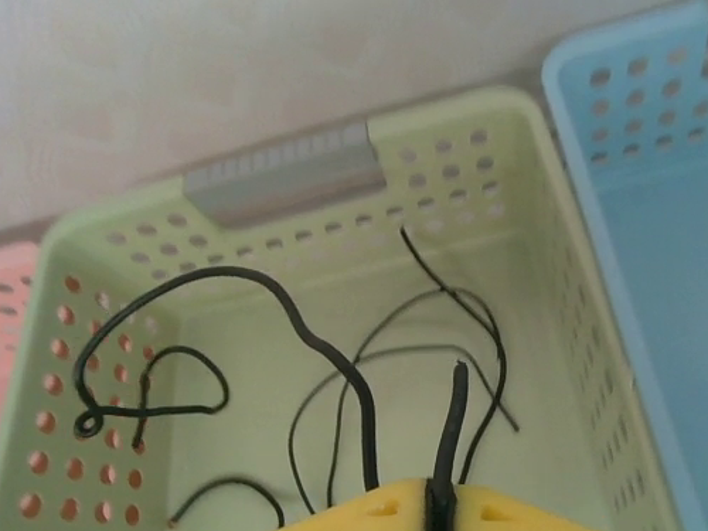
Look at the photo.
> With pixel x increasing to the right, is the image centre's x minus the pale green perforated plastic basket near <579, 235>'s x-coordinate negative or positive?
negative
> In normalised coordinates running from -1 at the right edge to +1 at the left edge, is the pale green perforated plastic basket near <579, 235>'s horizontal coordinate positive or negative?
negative
